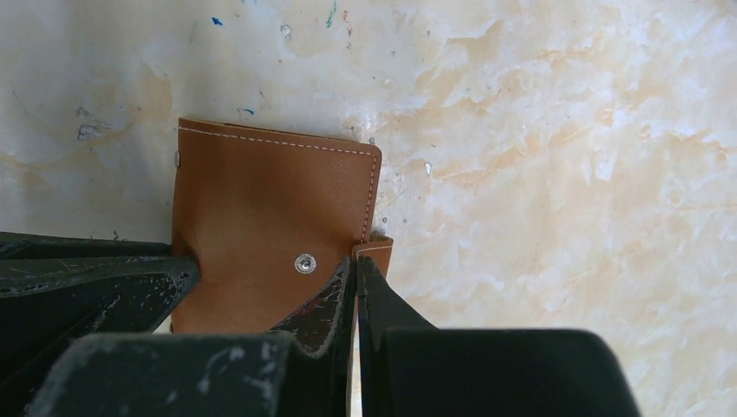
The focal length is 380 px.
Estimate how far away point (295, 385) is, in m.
0.040
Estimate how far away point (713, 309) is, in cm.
26.0
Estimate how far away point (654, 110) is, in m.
0.204
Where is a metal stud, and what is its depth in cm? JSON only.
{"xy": [305, 262], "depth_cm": 16.1}
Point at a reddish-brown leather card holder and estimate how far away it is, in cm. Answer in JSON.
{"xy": [275, 188], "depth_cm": 15.2}
